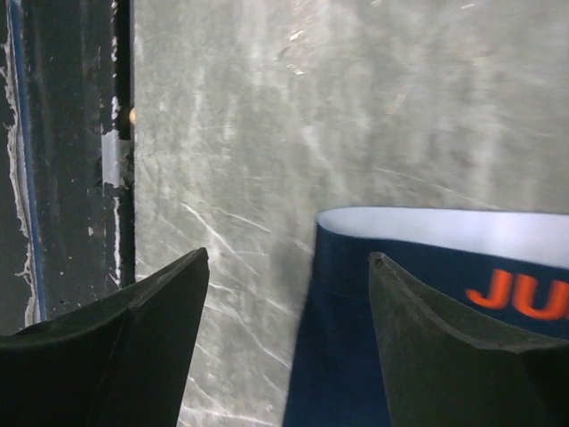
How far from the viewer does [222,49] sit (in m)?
0.17

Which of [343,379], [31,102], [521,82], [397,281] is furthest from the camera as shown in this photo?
[31,102]

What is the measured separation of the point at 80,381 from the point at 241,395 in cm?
17.5

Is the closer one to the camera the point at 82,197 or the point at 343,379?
the point at 343,379

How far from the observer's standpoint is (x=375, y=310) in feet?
0.43

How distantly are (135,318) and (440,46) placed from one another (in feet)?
0.46

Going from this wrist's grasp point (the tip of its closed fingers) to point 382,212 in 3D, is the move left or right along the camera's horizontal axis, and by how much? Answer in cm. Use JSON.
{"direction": "right", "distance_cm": 4.3}

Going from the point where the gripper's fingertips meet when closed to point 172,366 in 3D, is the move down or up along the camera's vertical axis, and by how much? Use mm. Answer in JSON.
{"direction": "down", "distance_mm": 26}

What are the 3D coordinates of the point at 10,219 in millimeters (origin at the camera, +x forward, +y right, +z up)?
(242, -168, -4)

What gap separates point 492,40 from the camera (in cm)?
13.8

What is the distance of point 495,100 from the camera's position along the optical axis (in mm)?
142

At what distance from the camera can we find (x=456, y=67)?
144 millimetres

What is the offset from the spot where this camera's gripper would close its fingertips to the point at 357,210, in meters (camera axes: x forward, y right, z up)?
(0.022, 0.032, 0.019)

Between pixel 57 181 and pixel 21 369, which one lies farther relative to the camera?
pixel 57 181

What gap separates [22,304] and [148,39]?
0.19 meters

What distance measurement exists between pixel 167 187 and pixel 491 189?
0.15 metres

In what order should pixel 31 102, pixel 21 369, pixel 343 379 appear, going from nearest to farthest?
pixel 21 369
pixel 343 379
pixel 31 102

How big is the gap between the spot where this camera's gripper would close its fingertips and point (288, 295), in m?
0.05

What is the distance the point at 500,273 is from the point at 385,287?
0.07 metres

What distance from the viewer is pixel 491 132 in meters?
0.15

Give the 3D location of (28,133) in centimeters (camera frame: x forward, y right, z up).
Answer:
(22.1, -14.4, 4.5)

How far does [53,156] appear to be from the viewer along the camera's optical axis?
0.724ft

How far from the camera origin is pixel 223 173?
190 millimetres

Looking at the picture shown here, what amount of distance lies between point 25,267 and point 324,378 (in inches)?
7.75

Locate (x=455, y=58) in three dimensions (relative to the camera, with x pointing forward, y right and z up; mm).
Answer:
(143, 65, 59)

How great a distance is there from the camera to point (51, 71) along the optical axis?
8.13 inches

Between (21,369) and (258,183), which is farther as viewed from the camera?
(258,183)
